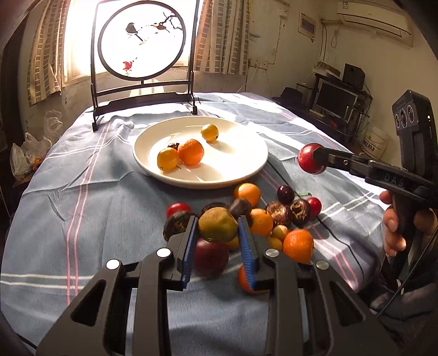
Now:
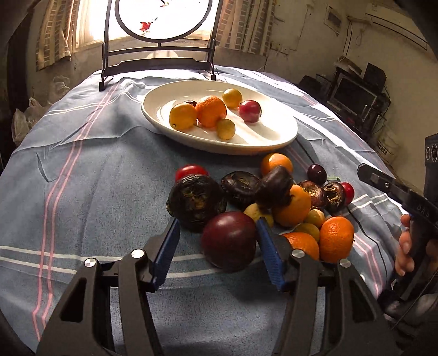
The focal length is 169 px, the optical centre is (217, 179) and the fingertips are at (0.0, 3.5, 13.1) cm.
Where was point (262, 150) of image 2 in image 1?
[234, 181]
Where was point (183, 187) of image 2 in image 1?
[174, 221]
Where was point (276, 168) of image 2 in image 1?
[236, 200]
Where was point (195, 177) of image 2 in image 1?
[182, 213]
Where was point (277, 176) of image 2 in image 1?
[236, 207]
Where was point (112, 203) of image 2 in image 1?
[121, 235]
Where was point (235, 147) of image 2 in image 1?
[211, 184]
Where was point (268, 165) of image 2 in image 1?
[238, 195]
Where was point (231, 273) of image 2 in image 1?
[212, 280]
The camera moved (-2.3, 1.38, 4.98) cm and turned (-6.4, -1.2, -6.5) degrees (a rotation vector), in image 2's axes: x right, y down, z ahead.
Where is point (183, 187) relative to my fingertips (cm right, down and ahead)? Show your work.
Same point in image 1: (174, 221)
Lens distortion: too large to triangulate
Depth ≈ 11.9 cm
Right of the camera = (x - centre x) * depth / focal length = (183 - 217) * 11.9 / 169 = -2.4 cm
Down from the camera = (y - centre y) * depth / focal length = (187 - 179) * 11.9 / 169 = 0.6 cm
Offset = (right, down, depth) - fingertips = (-2.4, 0.6, 11.9) - (0.0, 3.5, 13.1) = (-2.4, -2.9, -1.2) cm
Between the fingers? no
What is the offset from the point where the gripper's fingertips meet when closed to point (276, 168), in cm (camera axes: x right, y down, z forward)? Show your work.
Same point in image 1: (236, 200)
Lens distortion: small
Corrected for the turn = (236, 200) rotated by (6.4, 1.2, 6.5) degrees = (238, 183)
Parallax in x = 238 - 276 = -38 px
Pixels from centre = 238 - 217 = 21 px
Depth = (focal length * move right - pixels from centre * move ahead) / parallax = (169 * (-2.3) - 21 * 4.98) / (-38) = (-388.7 - 104.58) / (-38) = -493.28 / (-38) = 13.0 cm
Right of the camera ≈ 4.8 cm
Down from the camera ≈ -1.0 cm
Offset = (right, down, depth) - fingertips = (4.8, -1.0, 13.0) - (0.0, 3.5, 13.1) = (4.8, -4.5, -0.1) cm
Between the fingers? no
